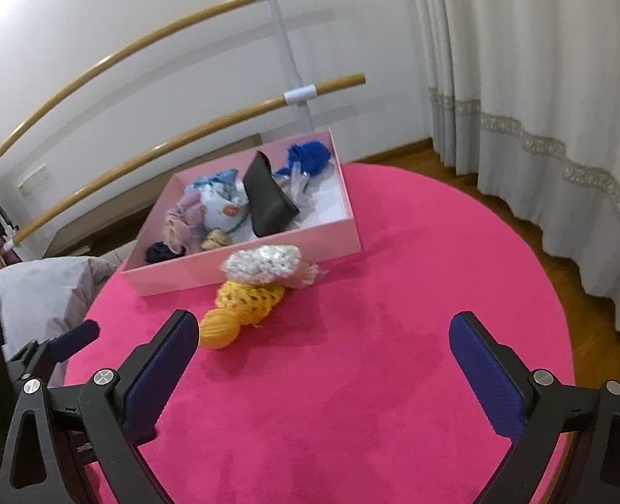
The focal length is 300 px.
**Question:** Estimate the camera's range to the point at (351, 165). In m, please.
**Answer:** 0.431

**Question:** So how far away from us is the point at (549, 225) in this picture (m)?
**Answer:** 0.892

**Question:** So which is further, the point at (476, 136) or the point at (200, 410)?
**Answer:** point at (476, 136)

